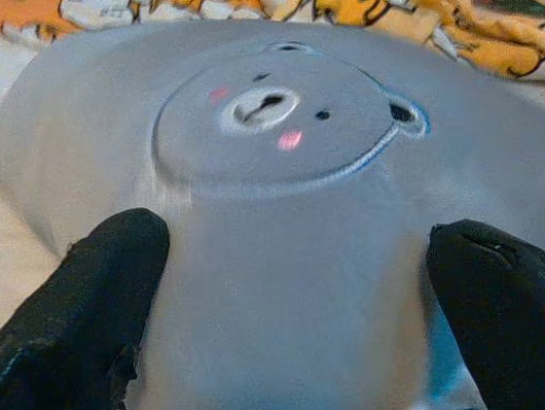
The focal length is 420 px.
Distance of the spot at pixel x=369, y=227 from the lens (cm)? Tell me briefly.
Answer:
Along the camera's viewing axis, the spot at pixel x=369, y=227 is 10.9 cm out.
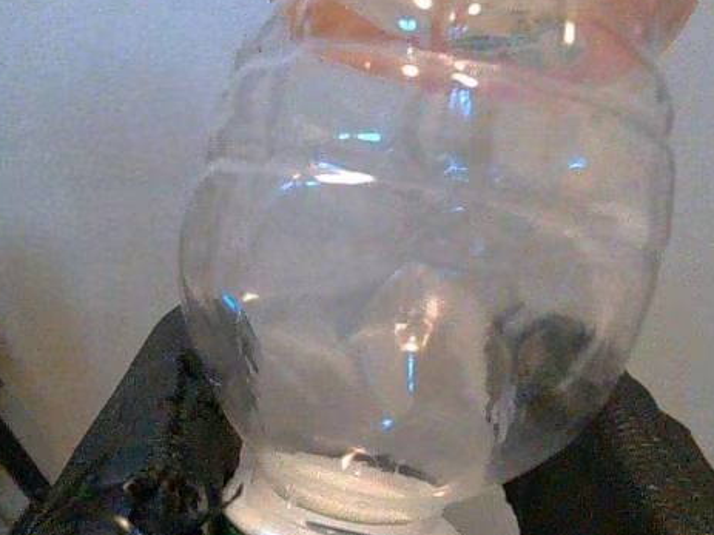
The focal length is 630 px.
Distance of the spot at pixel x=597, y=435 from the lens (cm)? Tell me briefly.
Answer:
Along the camera's viewing axis, the spot at pixel x=597, y=435 is 7.1 cm out.
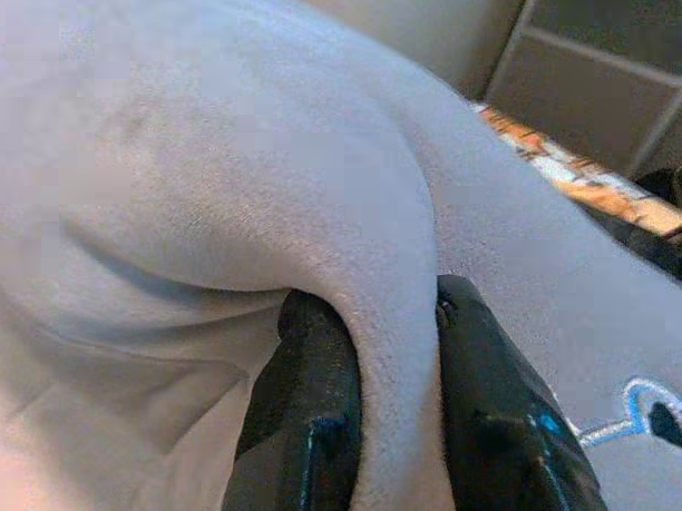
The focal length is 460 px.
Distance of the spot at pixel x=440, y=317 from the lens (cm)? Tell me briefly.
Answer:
Along the camera's viewing axis, the spot at pixel x=440, y=317 is 7.3 cm out.
